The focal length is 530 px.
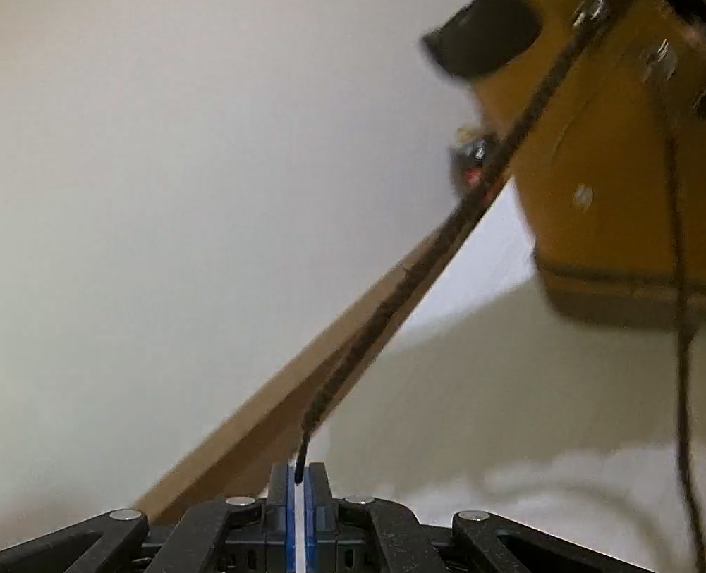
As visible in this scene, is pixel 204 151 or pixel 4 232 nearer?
pixel 4 232

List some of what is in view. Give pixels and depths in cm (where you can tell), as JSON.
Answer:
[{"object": "brown lace", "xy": [427, 262]}, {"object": "tan boot", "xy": [646, 166], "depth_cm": 17.8}, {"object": "white table", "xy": [540, 448], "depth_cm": 21.0}]

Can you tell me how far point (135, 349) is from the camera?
4.391 ft

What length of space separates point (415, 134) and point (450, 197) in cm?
26.9

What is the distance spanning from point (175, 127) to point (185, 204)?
0.217m

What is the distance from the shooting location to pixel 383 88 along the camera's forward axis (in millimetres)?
1715

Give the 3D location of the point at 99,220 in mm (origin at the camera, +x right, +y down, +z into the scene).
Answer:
(-649, -185, 1258)

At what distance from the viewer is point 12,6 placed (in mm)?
1049

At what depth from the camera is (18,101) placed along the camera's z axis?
1101 millimetres

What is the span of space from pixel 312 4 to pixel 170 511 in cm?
164.1

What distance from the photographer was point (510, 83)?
0.611ft

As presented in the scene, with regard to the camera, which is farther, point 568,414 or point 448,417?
point 448,417

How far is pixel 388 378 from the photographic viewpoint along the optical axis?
31.9cm

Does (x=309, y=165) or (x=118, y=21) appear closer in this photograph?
(x=118, y=21)

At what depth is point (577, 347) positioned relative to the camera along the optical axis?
24.7 cm

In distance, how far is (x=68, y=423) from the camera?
4.051ft

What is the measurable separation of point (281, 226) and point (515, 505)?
141.6cm

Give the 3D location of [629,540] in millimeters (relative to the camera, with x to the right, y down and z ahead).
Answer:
(100, 84, 152)
